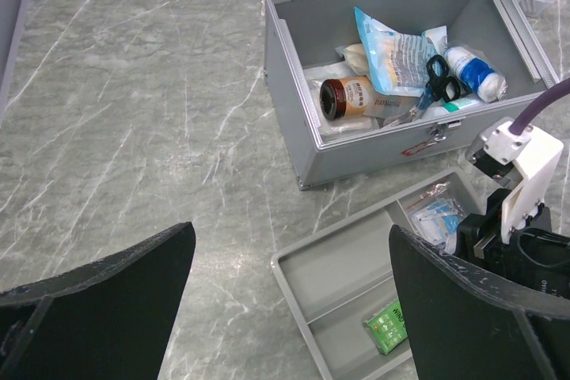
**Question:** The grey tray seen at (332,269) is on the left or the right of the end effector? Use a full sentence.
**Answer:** The grey tray seen at (332,269) is positioned to the gripper's right.

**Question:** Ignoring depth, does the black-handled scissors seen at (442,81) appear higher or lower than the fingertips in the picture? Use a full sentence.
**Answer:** In the picture, the black-handled scissors seen at (442,81) appears higher than the fingertips.

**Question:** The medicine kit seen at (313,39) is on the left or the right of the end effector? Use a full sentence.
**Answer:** The medicine kit seen at (313,39) is positioned to the gripper's right.

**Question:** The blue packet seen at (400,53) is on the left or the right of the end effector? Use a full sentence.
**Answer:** The blue packet seen at (400,53) is positioned to the gripper's right.

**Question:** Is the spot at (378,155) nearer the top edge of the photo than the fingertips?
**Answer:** Yes.

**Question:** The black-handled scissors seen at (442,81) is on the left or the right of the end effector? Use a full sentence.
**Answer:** The black-handled scissors seen at (442,81) is positioned to the gripper's right.

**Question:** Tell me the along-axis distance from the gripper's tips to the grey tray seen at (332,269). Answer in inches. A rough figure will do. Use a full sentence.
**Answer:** Measured along the approach axis, the fingertips are short of the grey tray seen at (332,269) by 3 in.

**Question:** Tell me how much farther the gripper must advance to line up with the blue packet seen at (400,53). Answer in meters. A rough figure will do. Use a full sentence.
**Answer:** The forward offset of the blue packet seen at (400,53) from the gripper's fingertips along the gripper's pointing direction is 0.28 m.

